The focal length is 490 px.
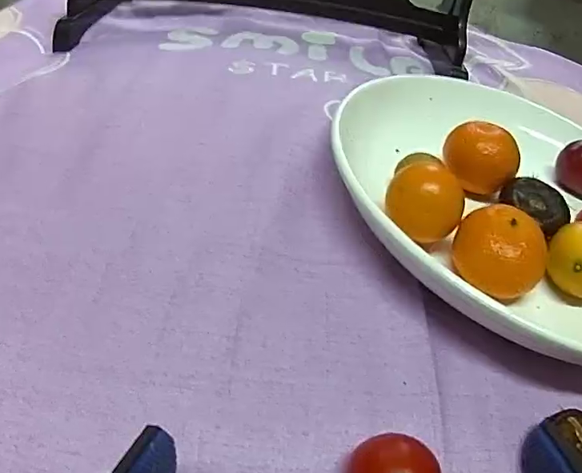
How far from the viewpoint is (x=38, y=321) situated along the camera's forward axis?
0.173 m

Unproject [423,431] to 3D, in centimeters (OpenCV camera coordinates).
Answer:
(4.7, 7.0, 16.3)

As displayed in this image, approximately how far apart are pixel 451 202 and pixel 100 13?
391mm

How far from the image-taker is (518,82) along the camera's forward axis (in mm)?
422

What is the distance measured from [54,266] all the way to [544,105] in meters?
0.410

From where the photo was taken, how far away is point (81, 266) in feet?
0.644

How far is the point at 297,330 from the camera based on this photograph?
190 millimetres

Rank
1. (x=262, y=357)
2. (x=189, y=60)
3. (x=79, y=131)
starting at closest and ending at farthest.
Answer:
(x=262, y=357), (x=79, y=131), (x=189, y=60)

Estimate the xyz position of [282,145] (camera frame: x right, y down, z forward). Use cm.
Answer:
(-0.6, -5.2, 28.0)

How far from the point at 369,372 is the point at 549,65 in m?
0.473

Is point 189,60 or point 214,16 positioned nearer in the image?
point 189,60

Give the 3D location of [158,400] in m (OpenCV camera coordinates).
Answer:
(-0.047, 0.055, 0.159)

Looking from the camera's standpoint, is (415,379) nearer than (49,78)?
Yes

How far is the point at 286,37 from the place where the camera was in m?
0.412

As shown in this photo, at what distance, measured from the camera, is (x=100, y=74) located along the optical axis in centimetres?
32.3

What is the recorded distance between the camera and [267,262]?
21.4cm

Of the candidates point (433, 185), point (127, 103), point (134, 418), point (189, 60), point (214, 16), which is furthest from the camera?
point (214, 16)

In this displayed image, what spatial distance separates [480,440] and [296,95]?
0.243 metres

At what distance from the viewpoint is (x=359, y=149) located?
0.269m

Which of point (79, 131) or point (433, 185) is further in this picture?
point (79, 131)

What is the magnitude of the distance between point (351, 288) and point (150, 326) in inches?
3.36

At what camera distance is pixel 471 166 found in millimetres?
255

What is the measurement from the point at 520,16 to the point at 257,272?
3.453 feet
